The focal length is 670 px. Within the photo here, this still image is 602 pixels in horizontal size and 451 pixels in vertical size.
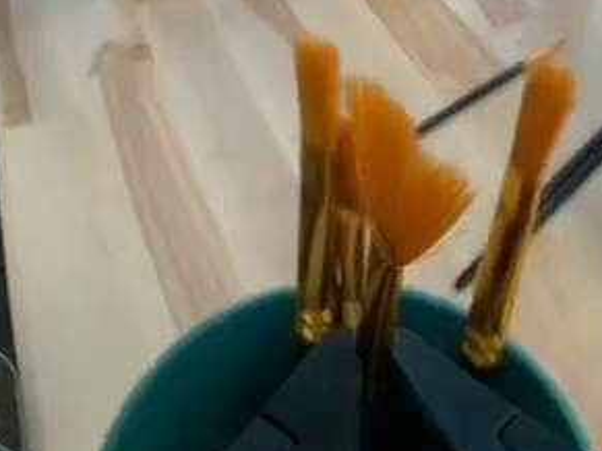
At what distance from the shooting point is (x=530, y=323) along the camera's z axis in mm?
264

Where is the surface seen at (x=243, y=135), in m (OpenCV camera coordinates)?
(-0.030, -0.046, 0.351)

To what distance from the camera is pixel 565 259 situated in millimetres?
282

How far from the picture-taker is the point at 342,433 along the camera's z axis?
0.070 m

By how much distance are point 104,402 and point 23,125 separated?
0.184 meters

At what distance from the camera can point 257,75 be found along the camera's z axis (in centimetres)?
38.2

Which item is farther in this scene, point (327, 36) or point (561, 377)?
point (327, 36)

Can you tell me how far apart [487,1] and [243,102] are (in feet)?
0.543

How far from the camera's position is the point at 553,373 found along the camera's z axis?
9.81 inches

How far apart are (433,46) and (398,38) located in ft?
0.070

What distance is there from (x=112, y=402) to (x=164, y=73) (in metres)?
0.204

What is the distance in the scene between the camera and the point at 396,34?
39.6 centimetres

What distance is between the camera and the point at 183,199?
0.326 m

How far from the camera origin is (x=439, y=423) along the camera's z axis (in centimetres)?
7.2

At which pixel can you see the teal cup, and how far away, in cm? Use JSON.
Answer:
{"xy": [158, 431], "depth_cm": 13.1}

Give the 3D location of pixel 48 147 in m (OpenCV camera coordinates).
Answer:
(-0.132, -0.041, 0.359)

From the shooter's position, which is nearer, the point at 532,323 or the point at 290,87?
the point at 532,323

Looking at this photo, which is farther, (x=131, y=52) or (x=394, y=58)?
(x=131, y=52)
